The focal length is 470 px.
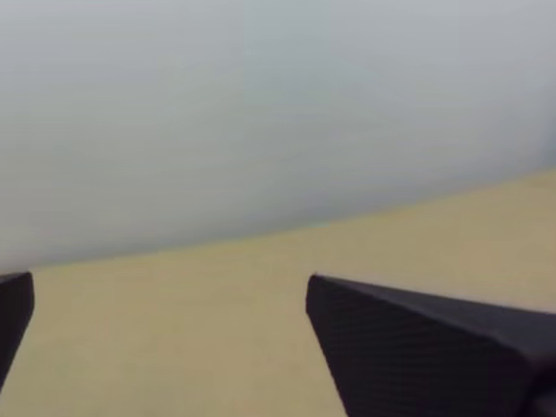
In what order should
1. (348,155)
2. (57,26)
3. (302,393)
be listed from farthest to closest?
1. (348,155)
2. (57,26)
3. (302,393)

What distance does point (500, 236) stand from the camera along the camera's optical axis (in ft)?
1.716

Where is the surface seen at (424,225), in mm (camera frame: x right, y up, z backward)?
(192, -24, -584)

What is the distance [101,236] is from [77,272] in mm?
68

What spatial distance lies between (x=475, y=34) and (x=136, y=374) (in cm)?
71.3

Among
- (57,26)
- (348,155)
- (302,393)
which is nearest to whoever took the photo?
(302,393)

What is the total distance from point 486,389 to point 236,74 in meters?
0.556

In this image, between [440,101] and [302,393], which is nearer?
[302,393]

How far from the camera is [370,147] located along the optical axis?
2.191ft

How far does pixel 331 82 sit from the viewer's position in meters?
0.622

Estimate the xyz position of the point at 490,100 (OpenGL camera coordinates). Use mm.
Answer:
(381, 176, -741)

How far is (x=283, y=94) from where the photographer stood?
60.1cm

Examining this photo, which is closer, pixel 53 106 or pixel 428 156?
pixel 53 106

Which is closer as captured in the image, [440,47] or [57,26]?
[57,26]

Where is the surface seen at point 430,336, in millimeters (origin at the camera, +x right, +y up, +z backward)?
(25, -20, -70)

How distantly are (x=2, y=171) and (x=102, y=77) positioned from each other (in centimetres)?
17.3

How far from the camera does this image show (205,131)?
0.575m

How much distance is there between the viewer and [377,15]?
625mm

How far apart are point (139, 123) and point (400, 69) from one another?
1.273 feet

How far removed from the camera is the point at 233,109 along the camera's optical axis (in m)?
0.582

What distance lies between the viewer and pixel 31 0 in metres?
0.458

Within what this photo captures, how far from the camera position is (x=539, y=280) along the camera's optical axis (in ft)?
1.339

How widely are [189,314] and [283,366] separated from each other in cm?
11.9
